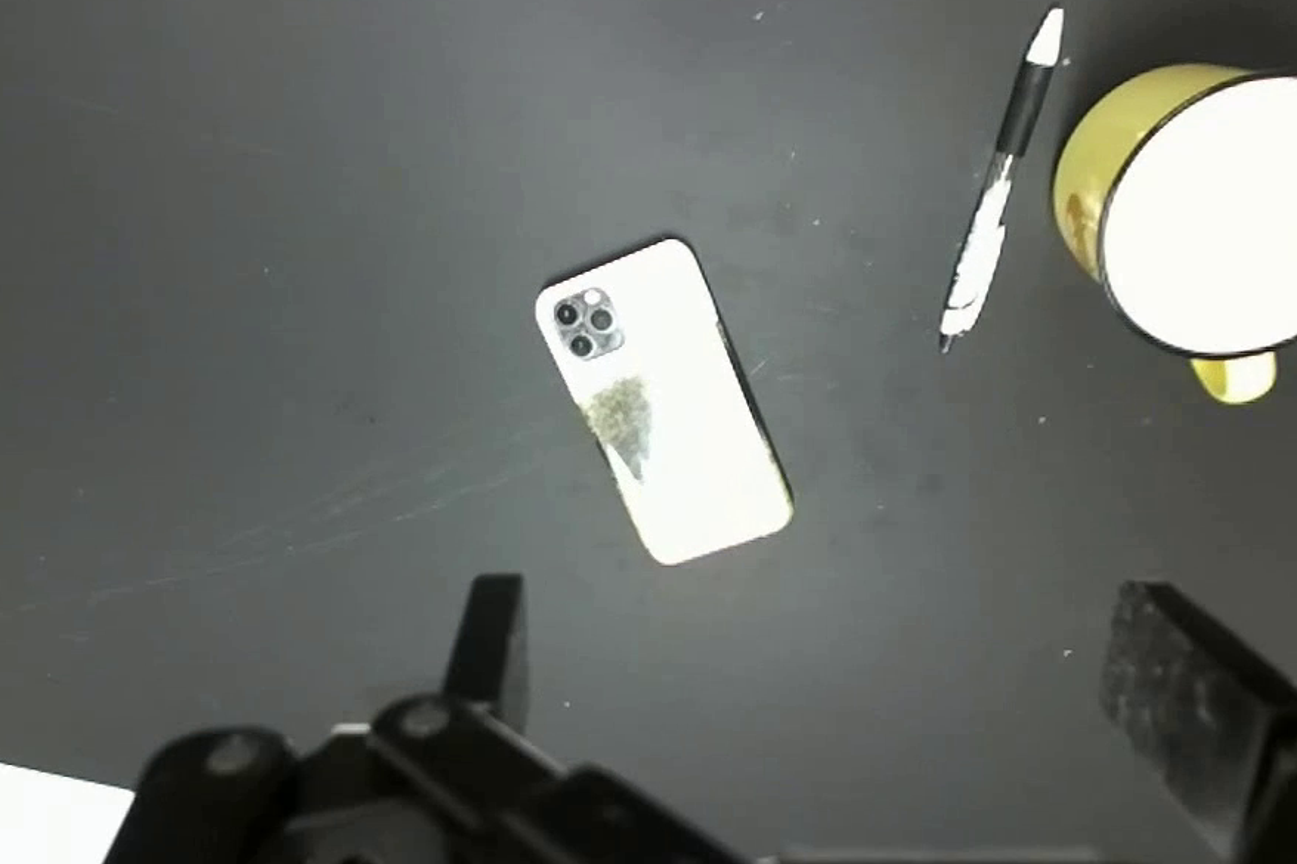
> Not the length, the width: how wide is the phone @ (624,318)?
Around 0.073 m
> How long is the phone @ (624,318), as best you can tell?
Around 0.150 m
